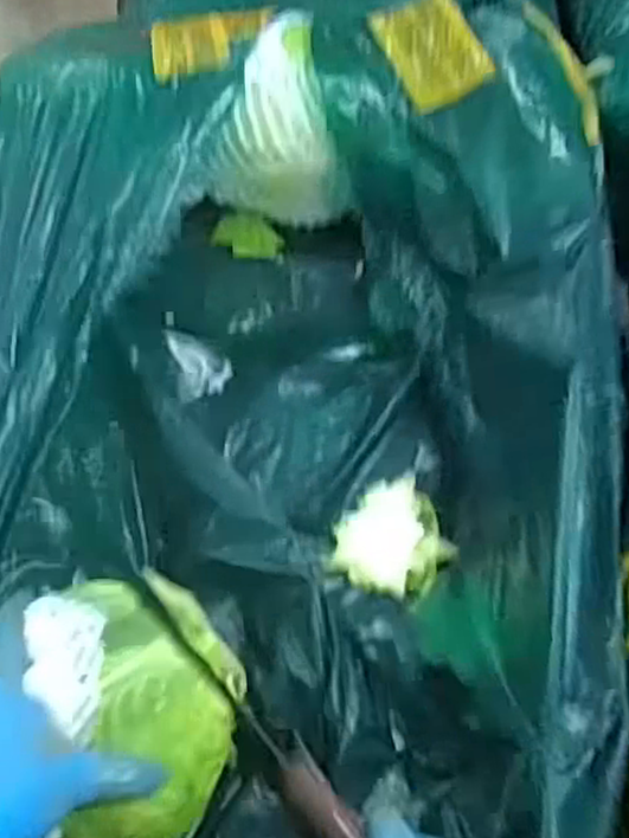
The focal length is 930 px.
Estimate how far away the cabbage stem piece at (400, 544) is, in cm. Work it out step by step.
Endpoints: (414, 476), (329, 568)
Actual size ≈ 8.1 cm
Size in pixels = √((414 - 329)² + (568 - 476)²) = 125 px
Depth = focal length · actual size / size in pixels = 930 · 8.1 / 125 = 60.3 cm
